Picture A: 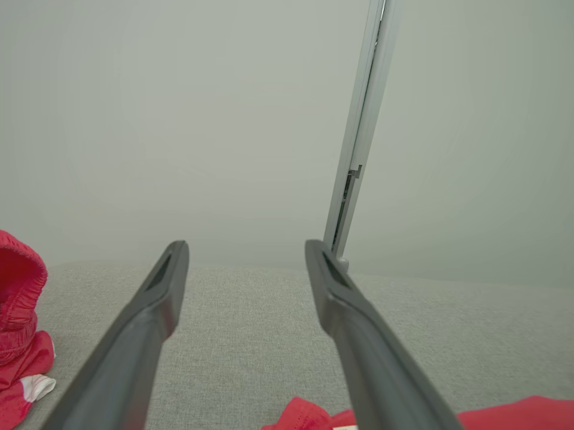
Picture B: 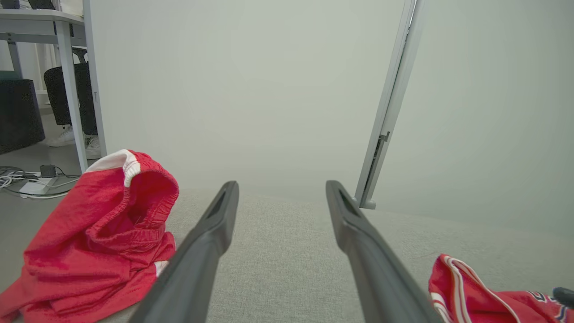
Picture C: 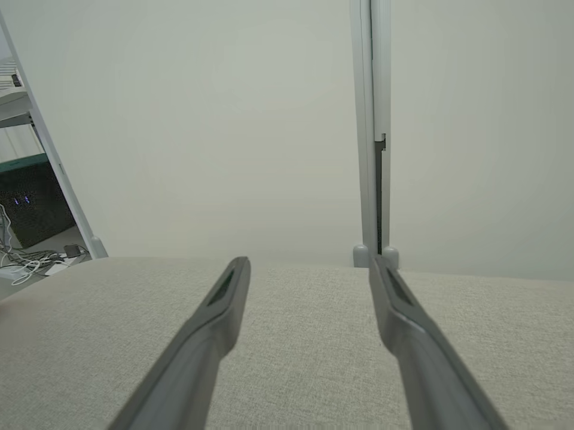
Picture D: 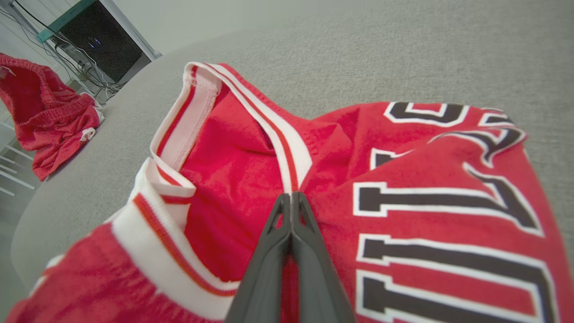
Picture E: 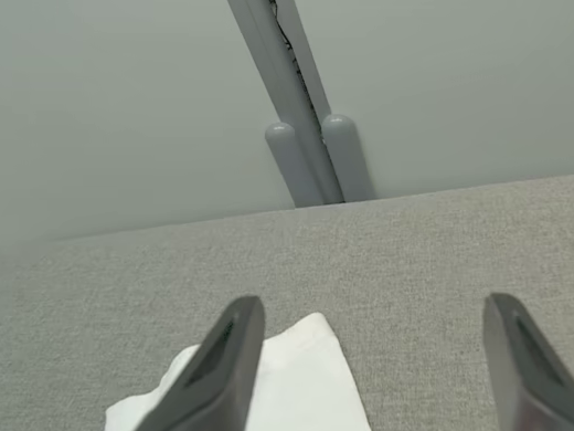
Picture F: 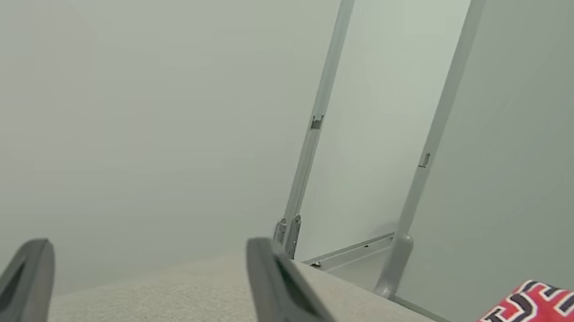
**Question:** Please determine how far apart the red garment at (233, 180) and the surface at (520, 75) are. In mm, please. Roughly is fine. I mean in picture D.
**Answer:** 184

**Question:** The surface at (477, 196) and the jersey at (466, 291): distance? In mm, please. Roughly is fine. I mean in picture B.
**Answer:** 773

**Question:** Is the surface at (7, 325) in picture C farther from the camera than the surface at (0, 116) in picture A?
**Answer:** No

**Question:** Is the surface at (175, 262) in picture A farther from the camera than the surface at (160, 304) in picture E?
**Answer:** No

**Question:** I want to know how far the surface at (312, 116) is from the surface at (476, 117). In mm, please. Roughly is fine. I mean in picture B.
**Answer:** 534

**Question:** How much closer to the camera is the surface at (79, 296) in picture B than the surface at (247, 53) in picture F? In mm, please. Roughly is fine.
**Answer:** 764

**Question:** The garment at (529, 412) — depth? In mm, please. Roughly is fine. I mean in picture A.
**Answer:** 235

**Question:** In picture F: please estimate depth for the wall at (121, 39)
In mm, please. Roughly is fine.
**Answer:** 719

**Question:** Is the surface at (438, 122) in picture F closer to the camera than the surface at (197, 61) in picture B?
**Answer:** No

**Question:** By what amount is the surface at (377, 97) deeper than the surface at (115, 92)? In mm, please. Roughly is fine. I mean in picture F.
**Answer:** 726

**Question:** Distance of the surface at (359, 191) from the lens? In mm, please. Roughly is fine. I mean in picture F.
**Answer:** 1574

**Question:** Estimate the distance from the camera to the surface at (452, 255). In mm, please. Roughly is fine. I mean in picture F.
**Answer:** 1185

